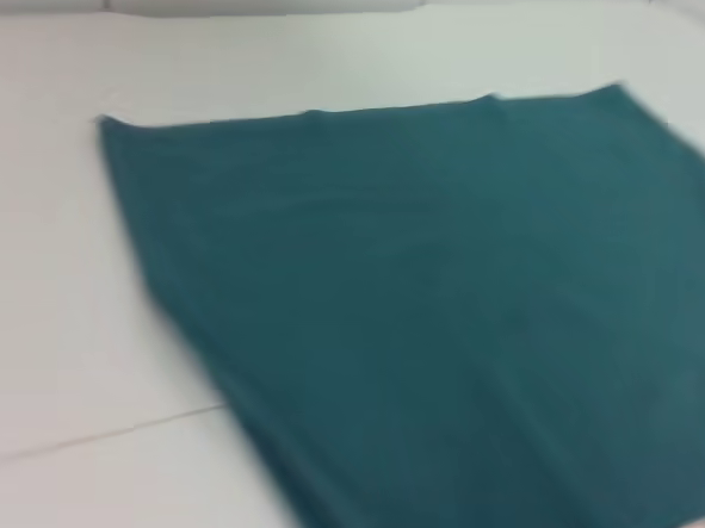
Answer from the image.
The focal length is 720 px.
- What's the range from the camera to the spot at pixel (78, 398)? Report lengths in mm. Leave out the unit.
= 391
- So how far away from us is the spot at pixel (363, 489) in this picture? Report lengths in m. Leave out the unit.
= 0.352
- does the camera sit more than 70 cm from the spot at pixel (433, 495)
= No
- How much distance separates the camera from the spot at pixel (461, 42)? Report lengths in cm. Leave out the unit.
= 85.7
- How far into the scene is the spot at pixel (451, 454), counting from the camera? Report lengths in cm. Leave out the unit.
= 37.2
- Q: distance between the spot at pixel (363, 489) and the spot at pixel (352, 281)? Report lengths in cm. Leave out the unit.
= 16.0
